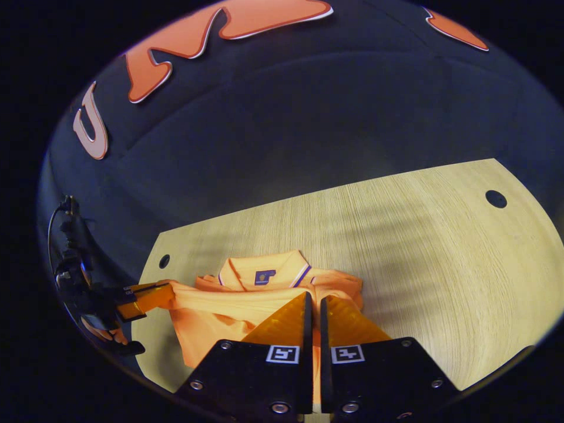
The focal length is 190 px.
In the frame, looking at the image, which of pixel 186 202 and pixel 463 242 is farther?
pixel 186 202

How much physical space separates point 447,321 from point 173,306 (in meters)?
0.35

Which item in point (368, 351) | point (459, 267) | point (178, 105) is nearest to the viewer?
point (368, 351)

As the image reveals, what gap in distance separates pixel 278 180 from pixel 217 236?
18.8 centimetres

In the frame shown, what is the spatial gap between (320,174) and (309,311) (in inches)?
10.96

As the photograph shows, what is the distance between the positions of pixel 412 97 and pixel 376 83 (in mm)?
64

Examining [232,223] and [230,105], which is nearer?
[230,105]

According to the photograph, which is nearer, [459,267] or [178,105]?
[459,267]

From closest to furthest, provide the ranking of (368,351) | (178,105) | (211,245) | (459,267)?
(368,351) → (459,267) → (178,105) → (211,245)

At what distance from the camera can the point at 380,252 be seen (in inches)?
8.45

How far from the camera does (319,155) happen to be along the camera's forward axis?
11.99 inches

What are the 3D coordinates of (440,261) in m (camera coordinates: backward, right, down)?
(-0.162, 0.190, 0.069)

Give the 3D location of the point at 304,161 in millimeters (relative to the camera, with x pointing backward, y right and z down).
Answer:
(-318, 36, -98)

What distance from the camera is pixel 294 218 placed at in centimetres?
33.5

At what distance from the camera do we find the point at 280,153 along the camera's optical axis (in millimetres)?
309

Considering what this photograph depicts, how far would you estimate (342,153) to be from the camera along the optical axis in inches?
11.62

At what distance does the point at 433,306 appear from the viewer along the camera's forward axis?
0.13 m

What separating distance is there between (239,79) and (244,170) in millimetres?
187

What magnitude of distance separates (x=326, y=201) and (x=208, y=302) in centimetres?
26.7

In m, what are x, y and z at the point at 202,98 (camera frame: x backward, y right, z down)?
(-0.225, -0.132, -0.196)

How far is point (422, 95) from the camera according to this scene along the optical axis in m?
0.18

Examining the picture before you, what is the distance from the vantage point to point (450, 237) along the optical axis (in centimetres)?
17.4

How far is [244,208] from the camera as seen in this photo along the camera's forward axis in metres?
0.42
